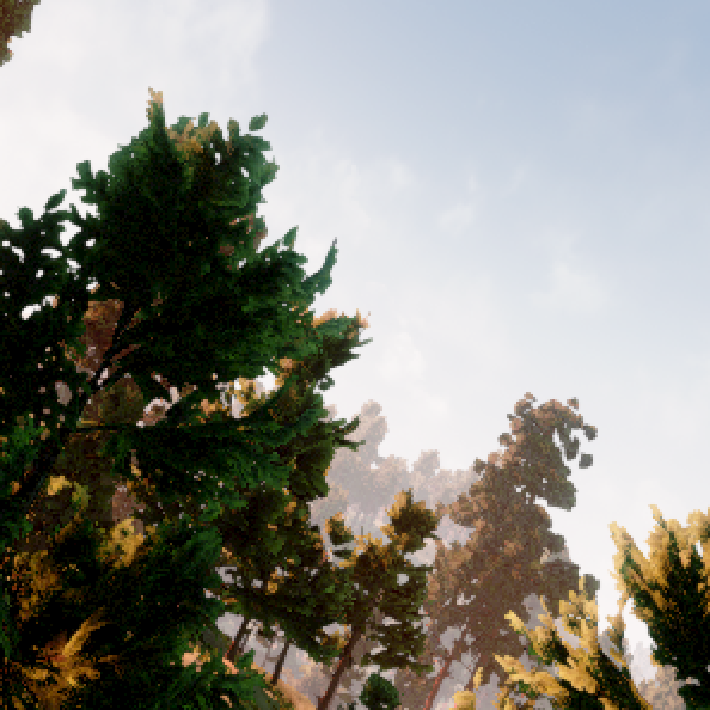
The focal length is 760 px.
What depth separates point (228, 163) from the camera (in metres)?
2.48

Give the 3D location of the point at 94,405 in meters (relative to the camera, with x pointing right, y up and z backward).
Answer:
(-13.39, -2.53, -37.37)

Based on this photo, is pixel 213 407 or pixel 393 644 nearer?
pixel 213 407

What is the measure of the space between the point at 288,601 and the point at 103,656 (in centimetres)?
1630

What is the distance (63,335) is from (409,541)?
35.0m

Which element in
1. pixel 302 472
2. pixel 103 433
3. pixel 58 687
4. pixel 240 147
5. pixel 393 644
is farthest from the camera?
pixel 393 644

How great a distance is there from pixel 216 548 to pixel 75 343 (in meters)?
1.47

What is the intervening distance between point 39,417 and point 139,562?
894mm

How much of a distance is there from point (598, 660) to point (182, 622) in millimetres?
1973

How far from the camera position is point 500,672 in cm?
7435

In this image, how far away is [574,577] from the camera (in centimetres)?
7455

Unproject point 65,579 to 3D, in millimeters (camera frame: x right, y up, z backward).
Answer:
(-1272, -976, -3212)

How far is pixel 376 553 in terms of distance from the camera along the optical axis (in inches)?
1398

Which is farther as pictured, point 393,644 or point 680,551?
point 393,644

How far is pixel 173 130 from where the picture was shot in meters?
2.85

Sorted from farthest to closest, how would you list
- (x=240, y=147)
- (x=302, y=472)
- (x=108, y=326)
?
(x=108, y=326)
(x=302, y=472)
(x=240, y=147)

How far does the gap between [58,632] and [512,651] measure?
7930 cm

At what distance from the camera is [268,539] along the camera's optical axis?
57.6 ft

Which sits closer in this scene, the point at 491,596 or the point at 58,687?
the point at 58,687

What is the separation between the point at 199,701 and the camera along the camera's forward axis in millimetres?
3144

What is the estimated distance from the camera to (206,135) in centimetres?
242

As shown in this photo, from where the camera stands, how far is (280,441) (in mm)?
3109

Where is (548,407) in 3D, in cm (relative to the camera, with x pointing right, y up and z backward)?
(1851, -504, -8132)
